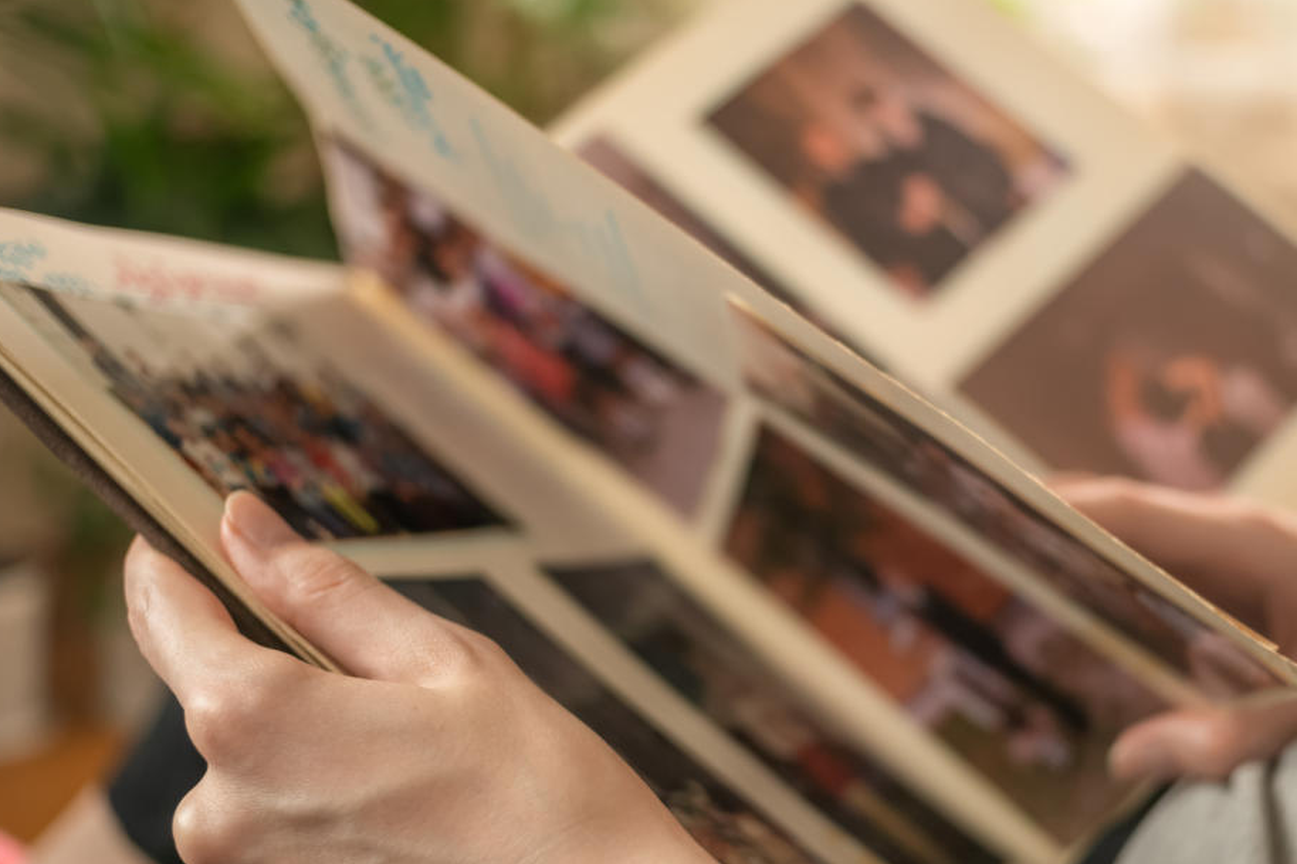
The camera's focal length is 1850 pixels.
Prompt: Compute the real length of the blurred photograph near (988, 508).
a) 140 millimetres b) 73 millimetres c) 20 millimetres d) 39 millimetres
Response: a

